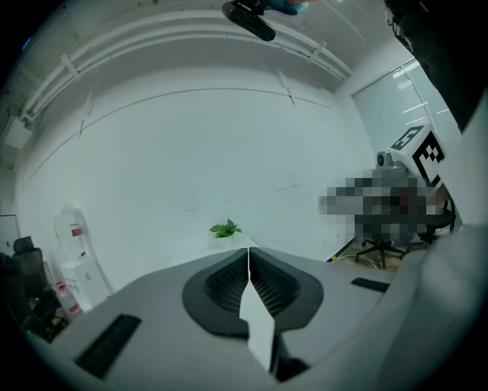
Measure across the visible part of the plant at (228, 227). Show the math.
Physical size ≈ 16.5 cm
Edges: (214, 232), (237, 225)
Apparent size = √((237 − 214)² + (232 − 225)²) = 24 px
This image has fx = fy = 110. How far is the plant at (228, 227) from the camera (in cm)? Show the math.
Distance = focal length × physical size / apparent size = 110 × 16.5 / 24 = 75.6 cm
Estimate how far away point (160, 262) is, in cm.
69.5
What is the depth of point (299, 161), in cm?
105.6
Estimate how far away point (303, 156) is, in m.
1.075
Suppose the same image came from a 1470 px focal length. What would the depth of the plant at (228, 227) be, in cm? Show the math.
Distance = focal length × physical size / apparent size = 1470 × 16.5 / 24 = 1010.6 cm
